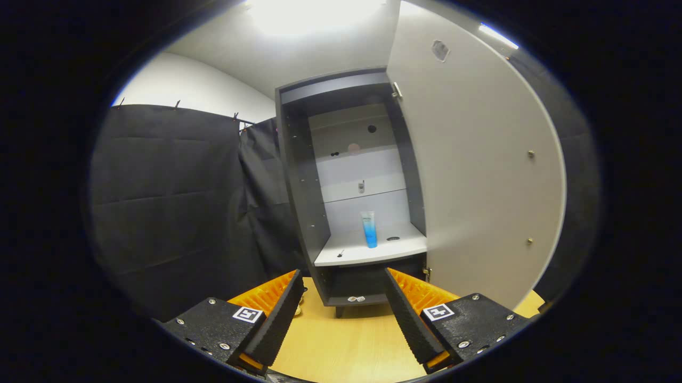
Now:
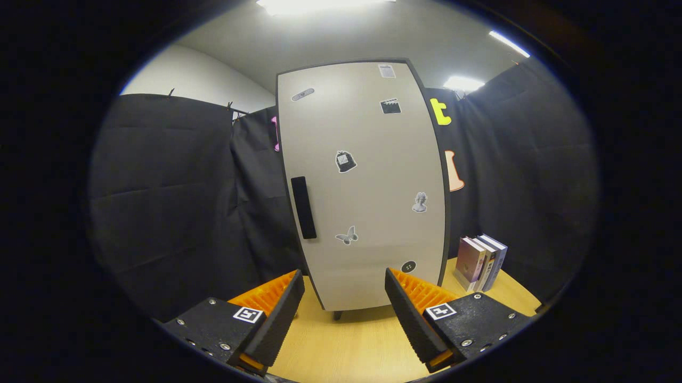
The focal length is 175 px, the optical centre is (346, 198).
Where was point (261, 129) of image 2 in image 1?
[267, 138]
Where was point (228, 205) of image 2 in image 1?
[238, 212]
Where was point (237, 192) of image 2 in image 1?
[246, 199]
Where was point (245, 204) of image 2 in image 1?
[255, 211]
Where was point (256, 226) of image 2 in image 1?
[266, 234]
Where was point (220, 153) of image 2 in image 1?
[229, 161]
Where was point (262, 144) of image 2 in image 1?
[269, 153]
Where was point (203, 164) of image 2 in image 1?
[211, 171]
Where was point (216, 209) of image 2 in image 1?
[225, 217]
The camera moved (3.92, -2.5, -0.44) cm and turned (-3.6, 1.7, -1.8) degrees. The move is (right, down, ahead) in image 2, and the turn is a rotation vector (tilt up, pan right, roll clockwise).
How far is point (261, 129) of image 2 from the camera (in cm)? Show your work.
In image 1: (267, 138)
Lens distortion: too large to triangulate
Depth by eye ≈ 108.4 cm
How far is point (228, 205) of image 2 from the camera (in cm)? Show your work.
In image 1: (238, 212)
Lens distortion: too large to triangulate
Depth by eye ≈ 95.2 cm
